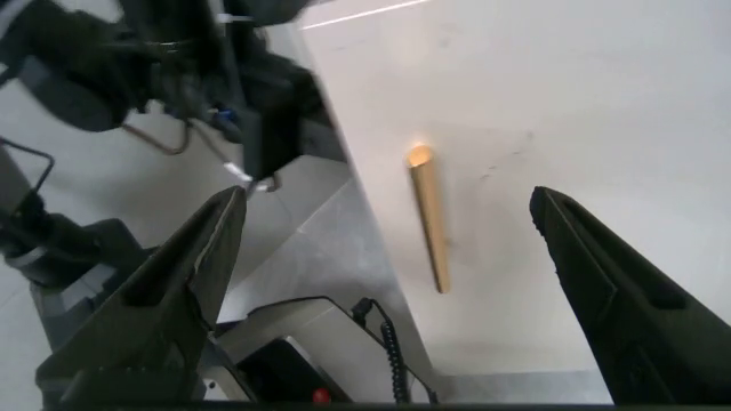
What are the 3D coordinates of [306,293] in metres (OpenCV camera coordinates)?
(-0.148, 0.223, 0.961)

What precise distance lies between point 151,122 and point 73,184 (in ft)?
0.542

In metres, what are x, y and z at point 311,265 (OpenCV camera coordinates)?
(-0.143, 0.157, 1.004)

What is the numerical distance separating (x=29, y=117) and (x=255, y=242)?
0.541 meters

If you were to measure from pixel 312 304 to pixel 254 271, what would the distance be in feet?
1.399

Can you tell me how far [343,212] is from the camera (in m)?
1.074

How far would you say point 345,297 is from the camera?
0.929 m

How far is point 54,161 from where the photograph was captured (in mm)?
606

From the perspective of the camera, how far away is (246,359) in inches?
24.19

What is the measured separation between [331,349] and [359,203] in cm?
52.6

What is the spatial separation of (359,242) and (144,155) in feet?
1.759

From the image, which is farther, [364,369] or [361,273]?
[361,273]

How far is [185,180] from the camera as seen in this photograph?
0.773 metres

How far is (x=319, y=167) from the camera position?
102.7 centimetres

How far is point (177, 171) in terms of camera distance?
75.1 centimetres

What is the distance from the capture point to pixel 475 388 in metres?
0.747

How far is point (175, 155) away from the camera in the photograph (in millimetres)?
739

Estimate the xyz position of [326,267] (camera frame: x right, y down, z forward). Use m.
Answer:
(-0.101, 0.161, 0.988)

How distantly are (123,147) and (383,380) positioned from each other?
1.935ft

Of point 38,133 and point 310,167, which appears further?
point 310,167
